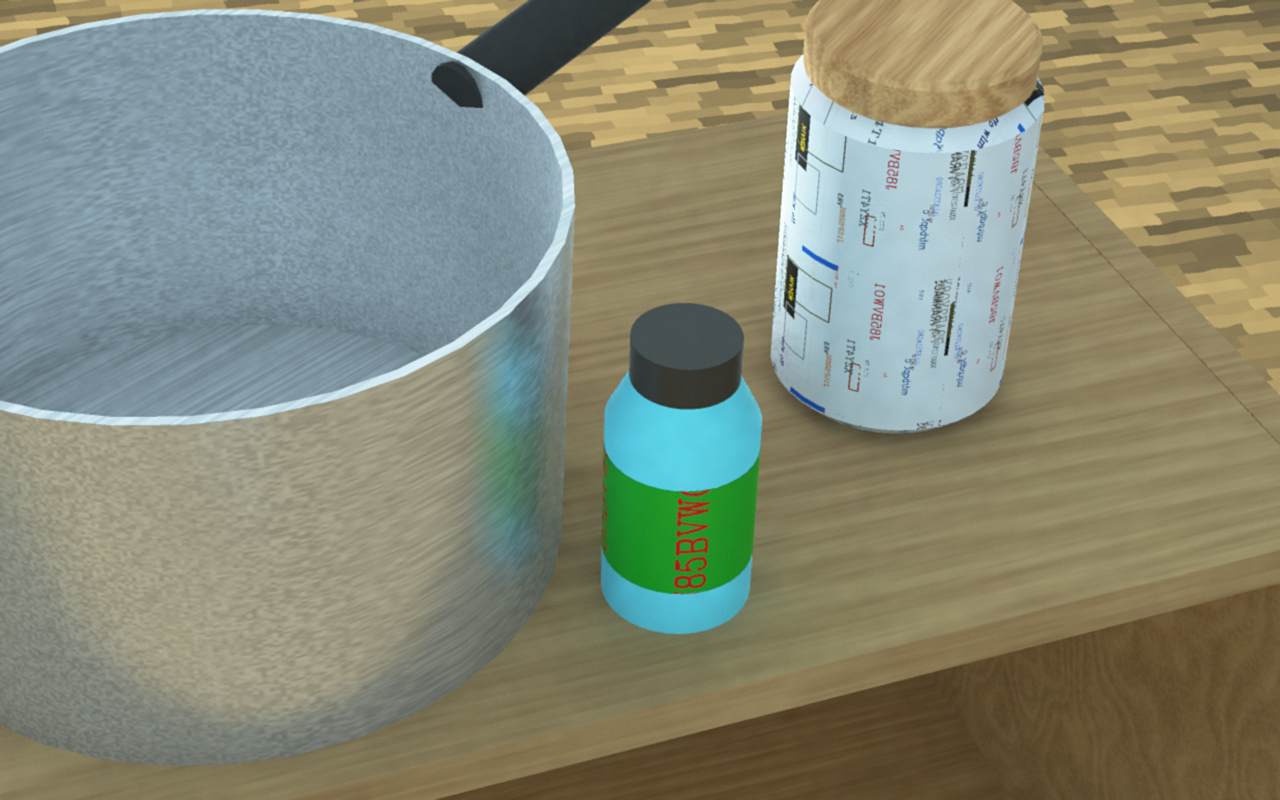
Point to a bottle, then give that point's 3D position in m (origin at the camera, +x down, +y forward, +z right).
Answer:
[680,473], at (0.019, 0.608, 0.011)

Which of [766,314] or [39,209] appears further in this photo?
[766,314]

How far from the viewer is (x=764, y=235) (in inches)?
31.65

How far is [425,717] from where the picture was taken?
615 mm

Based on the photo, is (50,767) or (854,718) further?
(854,718)

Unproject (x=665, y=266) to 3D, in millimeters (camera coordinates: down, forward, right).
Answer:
(-46, 787, 9)

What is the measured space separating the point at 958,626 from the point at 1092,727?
9.87 inches

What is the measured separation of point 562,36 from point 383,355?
0.407 ft

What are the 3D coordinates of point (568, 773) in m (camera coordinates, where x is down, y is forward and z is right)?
(0.156, 0.964, -0.030)

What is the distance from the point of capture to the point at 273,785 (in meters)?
0.594

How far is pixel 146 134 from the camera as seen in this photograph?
700 millimetres

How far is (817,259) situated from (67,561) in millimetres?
244

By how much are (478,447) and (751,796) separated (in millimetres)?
416

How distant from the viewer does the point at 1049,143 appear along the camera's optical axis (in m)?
3.221

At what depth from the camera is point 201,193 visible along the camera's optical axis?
71.6 centimetres

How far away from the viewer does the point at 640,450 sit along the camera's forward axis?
0.608 metres

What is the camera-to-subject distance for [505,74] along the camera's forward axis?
2.187ft

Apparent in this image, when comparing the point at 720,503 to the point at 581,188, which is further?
the point at 581,188
